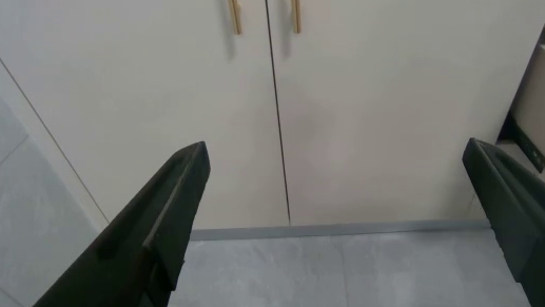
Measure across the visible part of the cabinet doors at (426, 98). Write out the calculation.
Real size ≈ 38.7 cm
Opposite edges: (277, 98), (512, 98)
Size in the image = 512 - 277 = 235 px
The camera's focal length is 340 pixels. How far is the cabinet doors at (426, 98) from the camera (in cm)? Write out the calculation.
Distance from the camera = focal length * real size / size in the image = 340 * 38.7 / 235 = 56.0 cm
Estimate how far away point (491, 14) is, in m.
0.47
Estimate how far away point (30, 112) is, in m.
0.54
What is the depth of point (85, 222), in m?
0.70
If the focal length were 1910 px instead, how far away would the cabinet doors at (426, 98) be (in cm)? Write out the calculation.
Distance from the camera = focal length * real size / size in the image = 1910 * 38.7 / 235 = 314.5 cm
